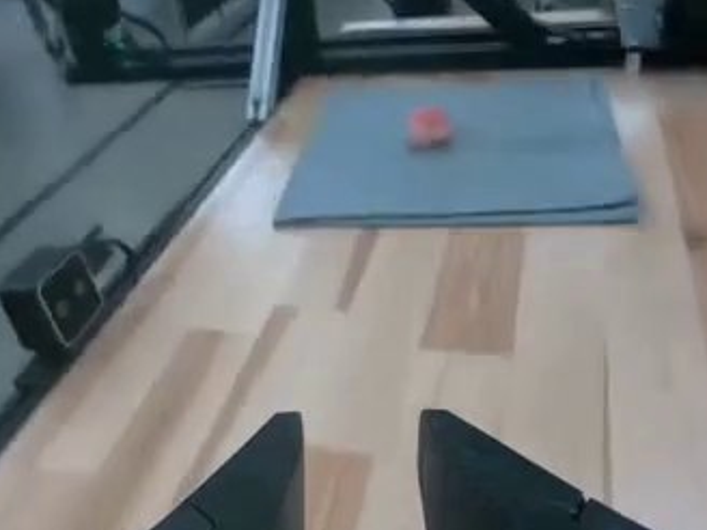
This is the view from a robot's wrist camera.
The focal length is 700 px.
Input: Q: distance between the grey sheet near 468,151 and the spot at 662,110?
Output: I get 16.0 cm.
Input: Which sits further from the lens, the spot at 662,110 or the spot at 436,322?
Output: The spot at 662,110 sits farther back.
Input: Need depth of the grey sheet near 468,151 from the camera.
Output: Looks like 53.2 cm.
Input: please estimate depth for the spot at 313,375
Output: Estimated at 34.9 cm.
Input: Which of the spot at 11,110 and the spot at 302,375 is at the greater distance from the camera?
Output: I'd go with the spot at 11,110.
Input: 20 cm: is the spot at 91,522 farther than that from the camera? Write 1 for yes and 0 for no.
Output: 1
